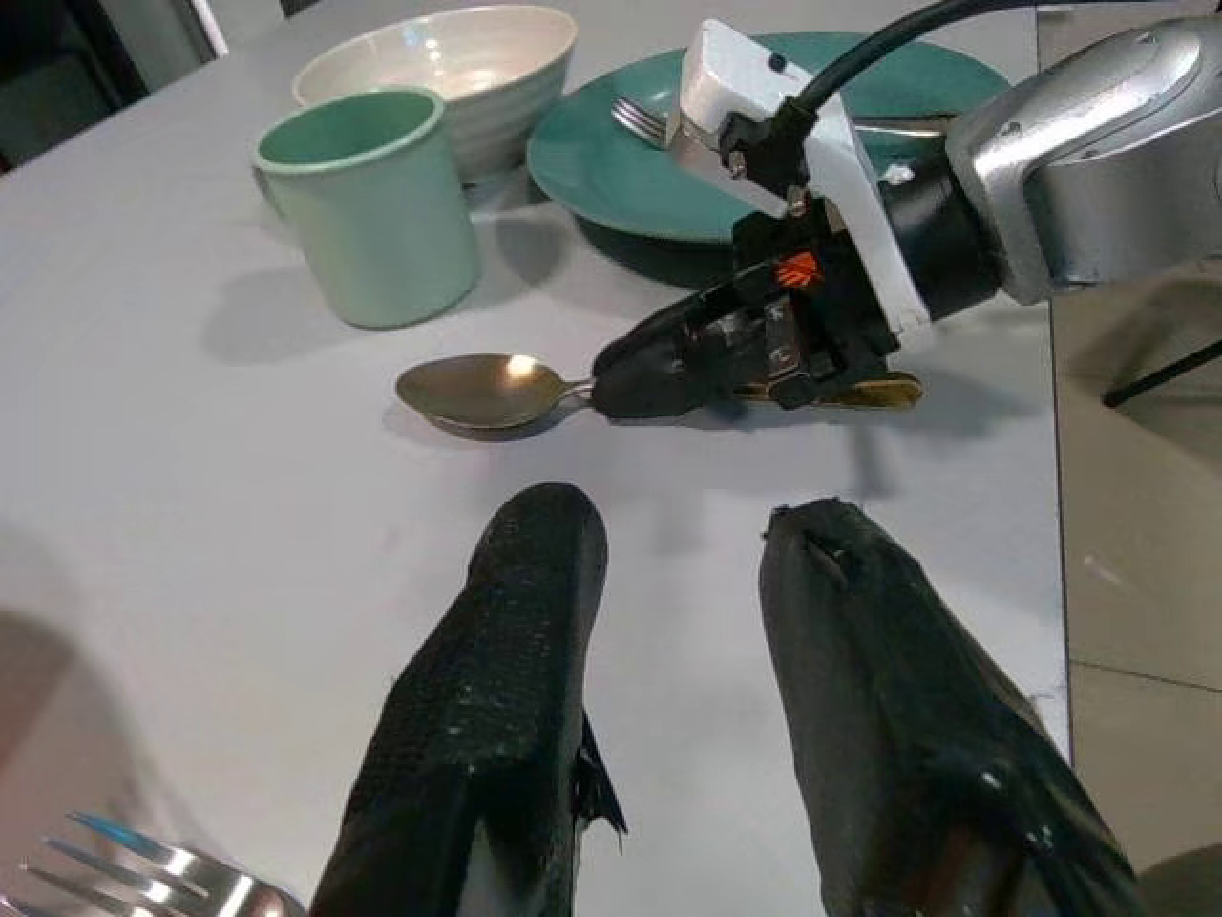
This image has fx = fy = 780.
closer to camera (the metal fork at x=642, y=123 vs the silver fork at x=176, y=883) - The silver fork
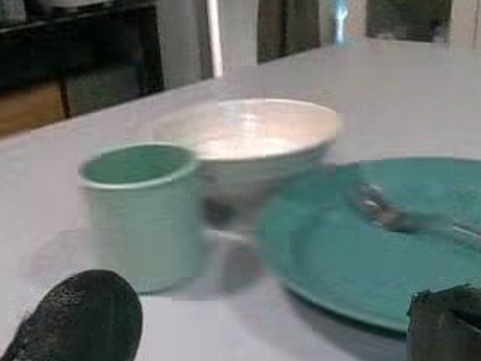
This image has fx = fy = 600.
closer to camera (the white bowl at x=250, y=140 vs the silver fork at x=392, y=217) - The silver fork
